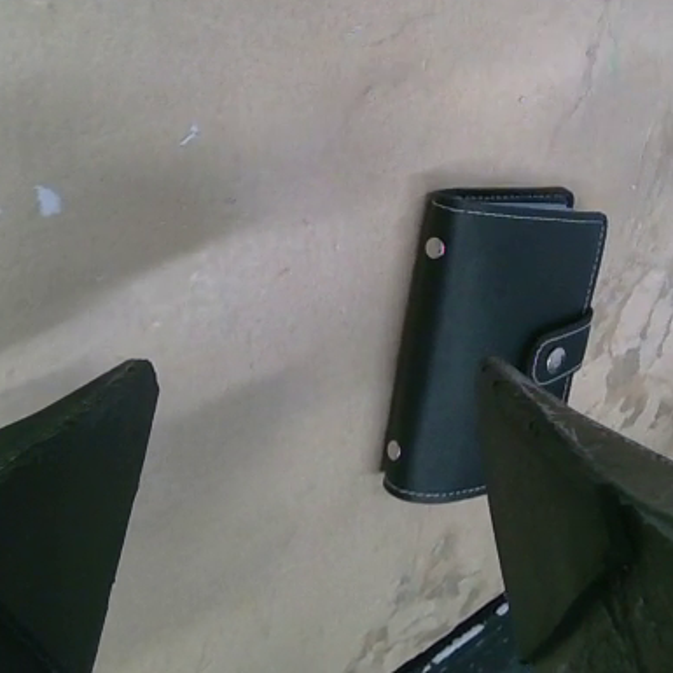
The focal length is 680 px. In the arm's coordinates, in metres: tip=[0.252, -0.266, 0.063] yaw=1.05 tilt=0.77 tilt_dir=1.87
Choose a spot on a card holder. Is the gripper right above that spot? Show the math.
Card holder: pixel (509, 257)
Spot straight below the gripper: (219, 305)
Gap right in the image ≈ 0.093 m
Gap up in the image ≈ 0.004 m
Image right, in the arm's axes = (cos(yaw), sin(yaw)) = (cos(1.05), sin(1.05)) = (0.498, 0.867)
Image up, in the arm's axes = (-sin(yaw), cos(yaw)) = (-0.867, 0.498)
Move = gap right · image right + gap up · image up = 0.093 · (0.498, 0.867) + 0.004 · (-0.867, 0.498) = (0.043, 0.083) m
Target = tip + move = (0.252, -0.266) + (0.043, 0.083) = (0.295, -0.183) m
Length of the move = √(0.043² + 0.083²) = 0.093 m
Lined up (within 0.02 m)? 0.093 ≥ 0.02, so no
